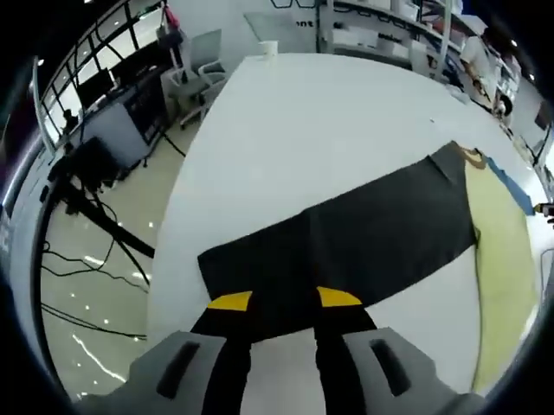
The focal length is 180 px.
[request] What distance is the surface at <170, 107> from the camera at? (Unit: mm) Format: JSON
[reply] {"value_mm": 1638}
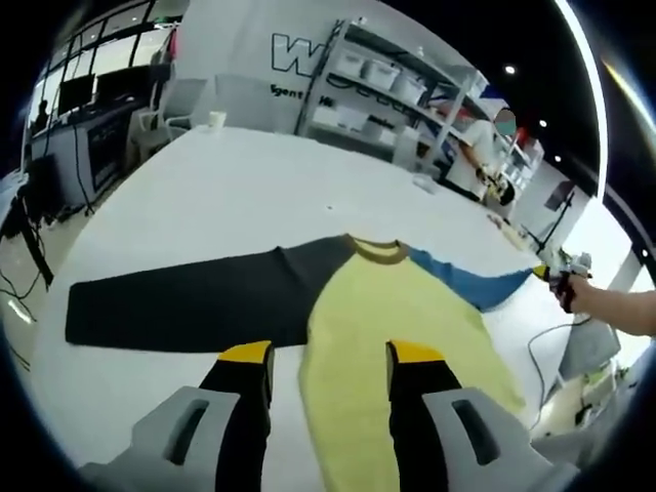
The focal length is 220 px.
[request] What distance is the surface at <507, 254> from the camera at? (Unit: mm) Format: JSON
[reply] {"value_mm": 766}
